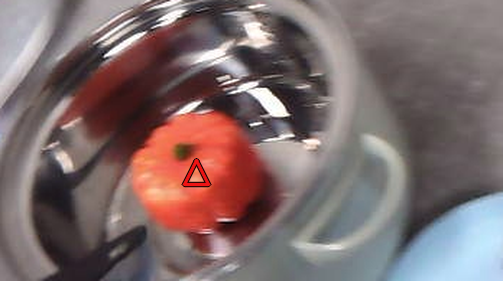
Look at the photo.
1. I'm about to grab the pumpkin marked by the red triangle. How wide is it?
3.0 inches.
